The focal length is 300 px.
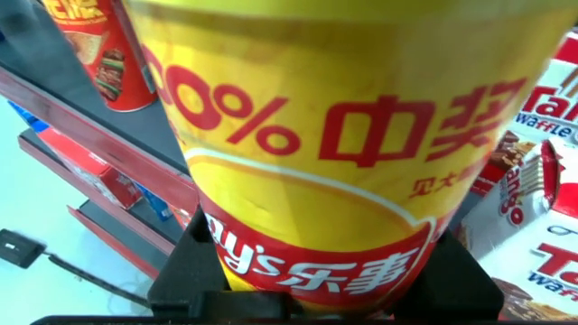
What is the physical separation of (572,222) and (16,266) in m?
1.486

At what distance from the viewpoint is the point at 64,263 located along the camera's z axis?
103.7cm

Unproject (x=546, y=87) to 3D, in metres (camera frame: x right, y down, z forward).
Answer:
(0.140, -0.041, 0.158)

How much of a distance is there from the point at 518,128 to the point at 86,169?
0.691 metres

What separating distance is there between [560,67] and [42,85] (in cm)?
48.2

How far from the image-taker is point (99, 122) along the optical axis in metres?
0.307

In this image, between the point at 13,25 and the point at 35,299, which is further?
the point at 35,299

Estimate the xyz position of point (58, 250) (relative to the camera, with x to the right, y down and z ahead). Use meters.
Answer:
(-0.844, 0.320, 1.061)

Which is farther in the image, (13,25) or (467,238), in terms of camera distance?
(13,25)

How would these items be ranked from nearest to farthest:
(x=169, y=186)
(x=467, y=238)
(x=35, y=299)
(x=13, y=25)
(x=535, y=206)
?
(x=535, y=206) < (x=467, y=238) < (x=169, y=186) < (x=13, y=25) < (x=35, y=299)

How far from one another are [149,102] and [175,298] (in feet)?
0.968

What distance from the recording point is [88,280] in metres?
1.014

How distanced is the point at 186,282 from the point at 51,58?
1.501ft

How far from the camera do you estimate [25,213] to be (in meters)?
1.147

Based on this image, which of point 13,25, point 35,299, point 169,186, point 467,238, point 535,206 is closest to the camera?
point 535,206

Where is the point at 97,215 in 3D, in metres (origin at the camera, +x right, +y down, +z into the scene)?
(-0.668, 0.182, 1.013)

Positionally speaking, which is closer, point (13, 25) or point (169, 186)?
point (169, 186)

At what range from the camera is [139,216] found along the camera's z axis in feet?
2.242

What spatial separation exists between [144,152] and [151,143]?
0.015 metres

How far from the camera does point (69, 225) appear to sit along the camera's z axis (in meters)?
1.113

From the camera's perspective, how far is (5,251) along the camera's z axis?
3.485ft

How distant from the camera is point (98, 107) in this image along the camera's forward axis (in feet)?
1.052

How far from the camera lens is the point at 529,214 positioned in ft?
0.346
